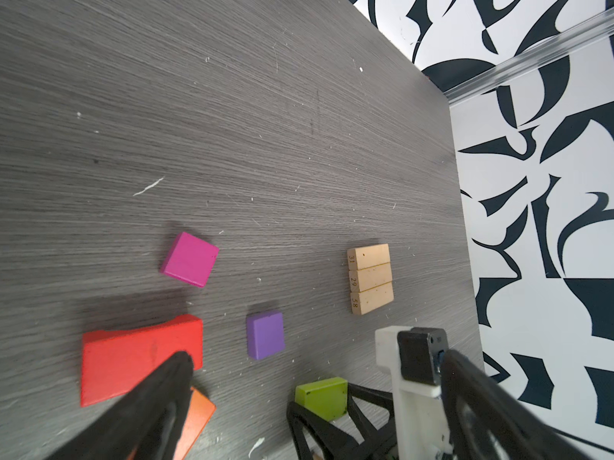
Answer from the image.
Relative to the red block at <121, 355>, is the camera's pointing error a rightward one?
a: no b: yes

b

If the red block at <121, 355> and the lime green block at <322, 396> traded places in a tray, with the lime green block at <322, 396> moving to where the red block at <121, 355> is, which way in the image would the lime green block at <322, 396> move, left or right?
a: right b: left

b

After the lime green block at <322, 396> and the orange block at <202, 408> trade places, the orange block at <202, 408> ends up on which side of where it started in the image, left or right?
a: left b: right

b

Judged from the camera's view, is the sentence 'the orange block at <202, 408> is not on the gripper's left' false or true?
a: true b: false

b

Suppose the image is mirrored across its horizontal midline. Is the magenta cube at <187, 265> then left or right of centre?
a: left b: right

a

